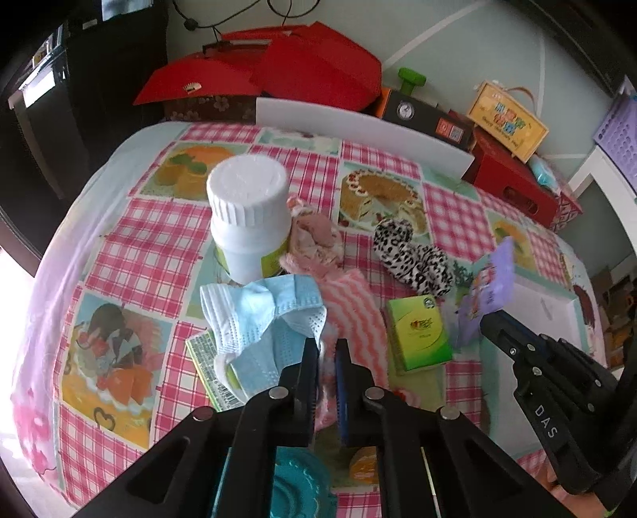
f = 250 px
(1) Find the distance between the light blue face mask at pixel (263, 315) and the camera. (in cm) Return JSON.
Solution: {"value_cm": 11.3}
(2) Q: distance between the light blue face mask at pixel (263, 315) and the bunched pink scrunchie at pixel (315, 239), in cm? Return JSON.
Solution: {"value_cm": 9.9}
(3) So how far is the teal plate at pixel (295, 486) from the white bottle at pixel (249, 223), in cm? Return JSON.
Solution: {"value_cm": 13.4}
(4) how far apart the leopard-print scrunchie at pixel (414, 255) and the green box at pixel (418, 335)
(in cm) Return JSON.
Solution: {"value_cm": 7.0}
